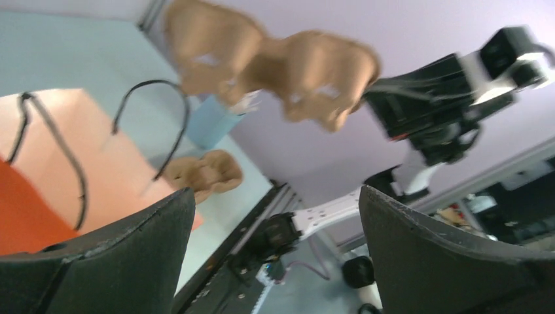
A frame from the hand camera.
**Question:** How far off is point (x=438, y=267) from point (x=434, y=130) (millimeters)? Number only.
**Answer:** 294

**Question:** Guess how far point (x=434, y=130) is from the lens. Report lengths in millimeters. Number only.
**Answer:** 326

**Question:** distance camera point (x=102, y=296)
Report lengths in millimeters. Number only.
**Answer:** 71

**Question:** What's the camera's distance to point (x=398, y=112) (millimeters)? Number only.
**Answer:** 312

**Question:** Depth estimate for point (x=89, y=21), please. Report lengths in millimeters. Number only.
**Answer:** 767

**Question:** Point (x=407, y=34) is how far from point (x=89, y=21) (millimeters)? Number only.
**Answer:** 853

**Question:** Estimate, in the real 3D scene, the distance from point (x=102, y=296) to point (x=321, y=60). Report lengths in millimeters. Number only.
**Answer:** 226

**Question:** Judge whether point (x=321, y=60) lies more than 200 mm away from the camera. (Y/N)
**Answer:** Y

